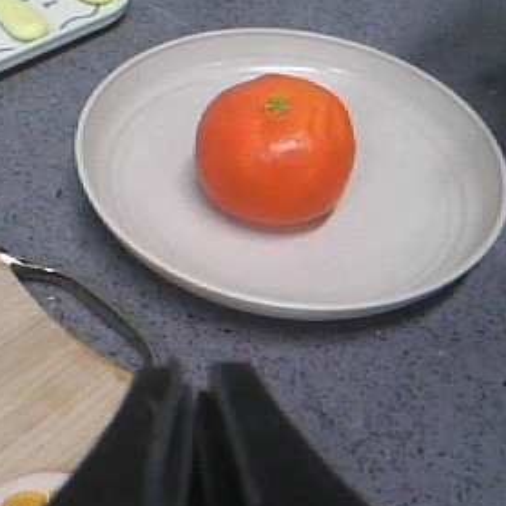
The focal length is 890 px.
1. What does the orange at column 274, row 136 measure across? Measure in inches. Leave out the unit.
2.7
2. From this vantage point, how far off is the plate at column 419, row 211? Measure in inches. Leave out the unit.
16.6
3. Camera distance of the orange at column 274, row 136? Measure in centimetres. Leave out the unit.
37.3
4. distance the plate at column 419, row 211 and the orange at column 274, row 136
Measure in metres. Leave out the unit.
0.093
